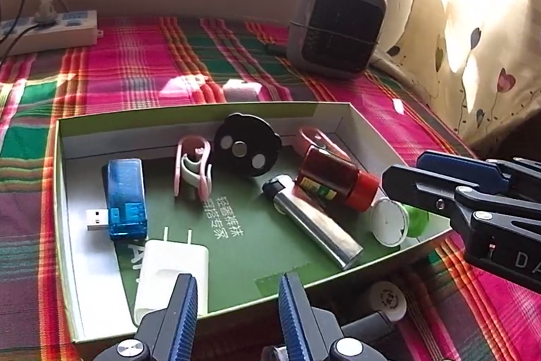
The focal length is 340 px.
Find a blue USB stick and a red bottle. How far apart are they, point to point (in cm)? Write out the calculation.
Blue USB stick: pixel (125, 193), depth ≈ 18.4 cm
Red bottle: pixel (328, 176), depth ≈ 22.0 cm
Offset across the image ≈ 12.5 cm
Depth offset = 22.0 − 18.4 = 3.6 cm
Total distance = √(offset across the image² + depth offset²) = √(12.5² + 3.6²) = 13.0 cm
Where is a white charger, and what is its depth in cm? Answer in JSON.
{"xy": [164, 260], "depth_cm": 15.5}
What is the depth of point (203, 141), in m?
0.227
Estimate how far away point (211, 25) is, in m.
0.465
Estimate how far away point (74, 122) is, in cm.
19.6
